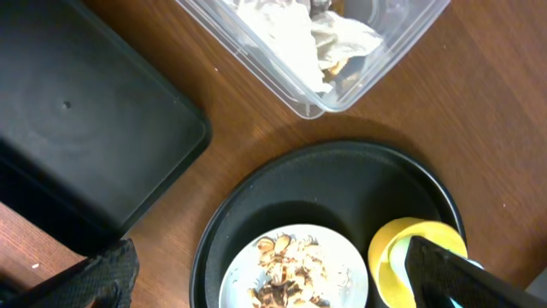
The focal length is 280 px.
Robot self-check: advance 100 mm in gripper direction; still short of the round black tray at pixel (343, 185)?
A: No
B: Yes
B
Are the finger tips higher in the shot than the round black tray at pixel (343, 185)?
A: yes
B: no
B
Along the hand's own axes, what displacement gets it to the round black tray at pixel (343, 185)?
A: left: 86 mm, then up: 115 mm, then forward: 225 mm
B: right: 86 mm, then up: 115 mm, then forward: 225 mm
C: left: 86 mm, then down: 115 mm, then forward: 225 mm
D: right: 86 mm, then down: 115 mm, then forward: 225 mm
D
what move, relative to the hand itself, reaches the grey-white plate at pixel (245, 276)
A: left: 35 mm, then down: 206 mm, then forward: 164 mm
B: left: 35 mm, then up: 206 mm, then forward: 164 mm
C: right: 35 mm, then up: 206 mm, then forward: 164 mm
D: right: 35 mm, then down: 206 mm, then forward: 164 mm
A
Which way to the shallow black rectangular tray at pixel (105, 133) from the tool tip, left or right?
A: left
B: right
A
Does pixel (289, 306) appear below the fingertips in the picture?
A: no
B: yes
B
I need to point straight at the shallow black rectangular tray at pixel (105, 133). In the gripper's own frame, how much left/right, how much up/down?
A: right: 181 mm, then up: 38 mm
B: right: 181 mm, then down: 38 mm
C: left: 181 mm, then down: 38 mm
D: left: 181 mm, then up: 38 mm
C
